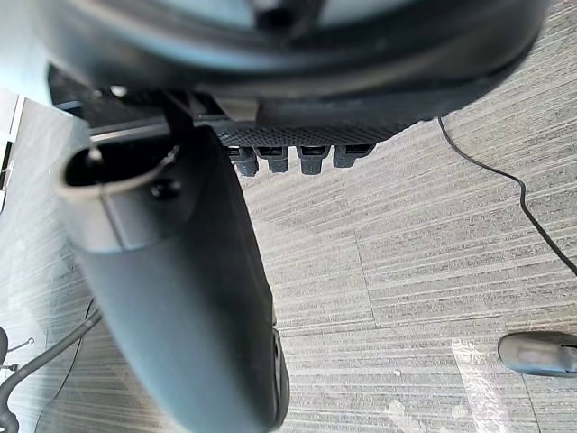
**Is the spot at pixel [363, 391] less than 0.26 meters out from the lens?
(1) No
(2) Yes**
(1)

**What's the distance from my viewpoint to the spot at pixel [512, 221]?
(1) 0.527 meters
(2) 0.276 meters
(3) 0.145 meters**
(1)

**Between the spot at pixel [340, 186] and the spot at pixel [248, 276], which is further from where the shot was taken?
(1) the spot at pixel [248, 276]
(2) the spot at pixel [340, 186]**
(2)

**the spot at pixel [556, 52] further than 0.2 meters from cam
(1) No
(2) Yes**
(2)

